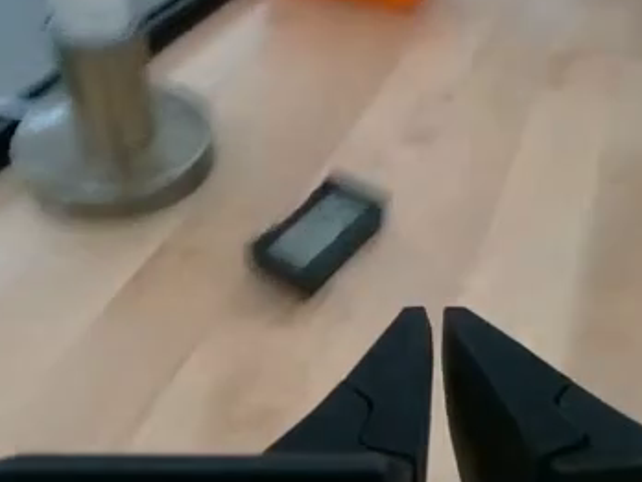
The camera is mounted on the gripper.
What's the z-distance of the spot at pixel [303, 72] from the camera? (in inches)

15.7 in

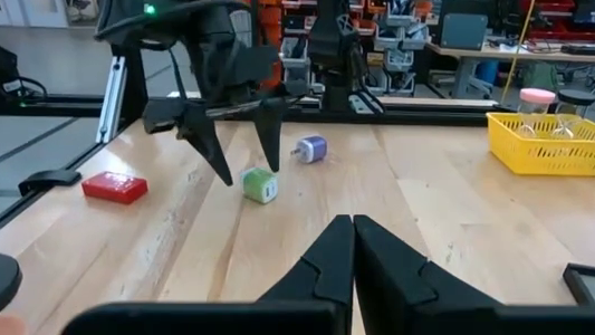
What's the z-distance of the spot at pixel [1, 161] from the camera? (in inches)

86.7 in

